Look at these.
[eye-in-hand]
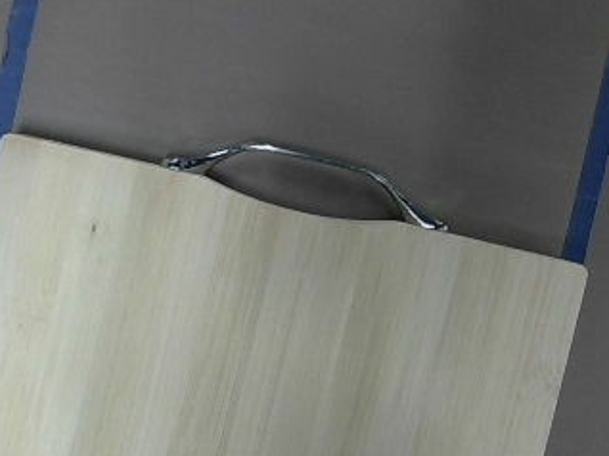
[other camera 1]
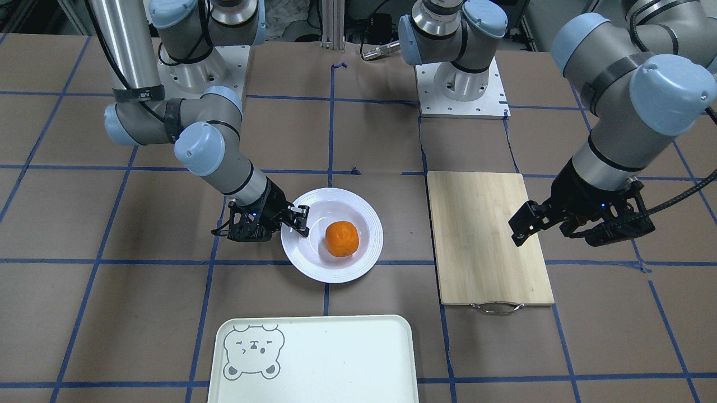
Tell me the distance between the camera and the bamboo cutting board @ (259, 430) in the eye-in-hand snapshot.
About 35.9 cm.
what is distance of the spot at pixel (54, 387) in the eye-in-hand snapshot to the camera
About 35.0 cm.
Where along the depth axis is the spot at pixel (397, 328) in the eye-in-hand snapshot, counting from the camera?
About 36.2 cm.
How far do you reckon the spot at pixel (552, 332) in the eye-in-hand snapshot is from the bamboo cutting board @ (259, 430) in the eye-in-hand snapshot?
About 12.6 cm.
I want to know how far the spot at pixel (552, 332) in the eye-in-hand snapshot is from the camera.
About 36.8 cm.
